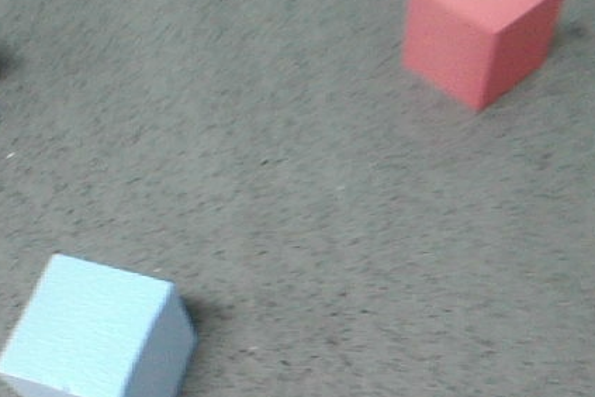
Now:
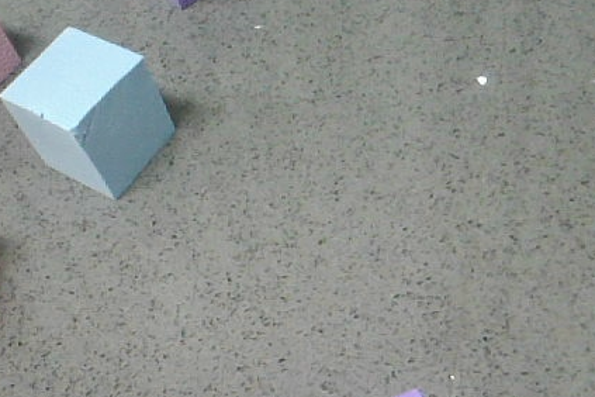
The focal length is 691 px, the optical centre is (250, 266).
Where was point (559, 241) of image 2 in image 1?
[323, 361]
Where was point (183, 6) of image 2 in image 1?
out of view
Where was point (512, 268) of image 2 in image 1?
out of view
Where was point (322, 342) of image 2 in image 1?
out of view
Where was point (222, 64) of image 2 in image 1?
out of view
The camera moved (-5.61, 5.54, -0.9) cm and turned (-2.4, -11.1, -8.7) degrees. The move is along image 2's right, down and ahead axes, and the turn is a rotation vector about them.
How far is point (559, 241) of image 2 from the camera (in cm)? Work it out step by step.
Match in image 1: (323, 361)
Lens distortion: small
Without the rotation = (323, 361) rotated by (2.4, 11.1, 8.7) degrees = (448, 355)
Parallax in y = 355 - 241 = 114 px
Pixels from centre = 355 - 266 = 89 px
Depth = (focal length × move down - pixels from centre × move ahead) / parallax = (691 × 5.54 - 89 × (-0.9)) / 114 = (3828.14 - (-80.1)) / 114 = 3908.24 / 114 = 34.3 cm
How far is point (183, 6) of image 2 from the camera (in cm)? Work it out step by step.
Match in image 1: out of view, so can't triangulate
Depth ≈ 48.1 cm
